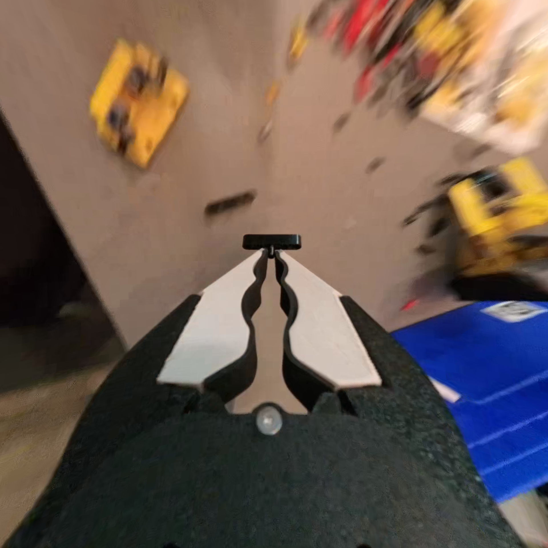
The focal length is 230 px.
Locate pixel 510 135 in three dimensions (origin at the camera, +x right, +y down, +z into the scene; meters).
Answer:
(0.222, -0.130, 0.216)

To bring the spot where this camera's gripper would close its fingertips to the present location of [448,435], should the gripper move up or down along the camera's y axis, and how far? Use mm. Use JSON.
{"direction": "down", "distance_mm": 52}

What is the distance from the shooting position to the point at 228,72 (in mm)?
152

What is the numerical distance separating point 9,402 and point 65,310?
4.163ft

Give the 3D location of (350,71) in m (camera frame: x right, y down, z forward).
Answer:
(0.056, -0.148, 0.168)

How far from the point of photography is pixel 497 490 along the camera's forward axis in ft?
0.890

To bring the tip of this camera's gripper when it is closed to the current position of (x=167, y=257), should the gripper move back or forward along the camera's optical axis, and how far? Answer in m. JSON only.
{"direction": "forward", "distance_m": 0.031}

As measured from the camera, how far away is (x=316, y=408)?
5.8 cm

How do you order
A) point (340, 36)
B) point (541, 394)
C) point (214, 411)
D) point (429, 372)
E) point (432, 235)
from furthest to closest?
point (541, 394), point (432, 235), point (429, 372), point (340, 36), point (214, 411)

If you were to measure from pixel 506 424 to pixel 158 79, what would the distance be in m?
0.534

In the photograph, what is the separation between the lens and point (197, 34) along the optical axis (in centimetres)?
14.2

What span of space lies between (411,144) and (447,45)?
0.065 m

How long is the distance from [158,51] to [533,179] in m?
0.356

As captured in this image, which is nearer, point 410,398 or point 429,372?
point 410,398

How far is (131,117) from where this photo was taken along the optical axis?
5.48 inches

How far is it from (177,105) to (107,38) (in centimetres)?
4.8

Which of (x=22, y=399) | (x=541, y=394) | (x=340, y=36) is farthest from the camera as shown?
(x=22, y=399)

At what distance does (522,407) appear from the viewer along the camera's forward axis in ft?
1.087

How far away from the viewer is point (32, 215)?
16.9cm

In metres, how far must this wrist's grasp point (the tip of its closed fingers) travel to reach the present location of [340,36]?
0.158

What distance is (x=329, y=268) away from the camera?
0.222 meters

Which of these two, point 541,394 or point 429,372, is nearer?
point 429,372

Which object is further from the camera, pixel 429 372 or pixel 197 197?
pixel 429 372

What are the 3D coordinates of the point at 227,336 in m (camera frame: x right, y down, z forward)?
(-0.016, 0.021, 0.077)

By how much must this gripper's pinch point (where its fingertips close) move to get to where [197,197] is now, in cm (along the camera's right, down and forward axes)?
(-5.8, -4.3, 2.1)

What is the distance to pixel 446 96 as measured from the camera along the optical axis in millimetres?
190

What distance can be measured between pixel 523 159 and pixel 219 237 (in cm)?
30.7
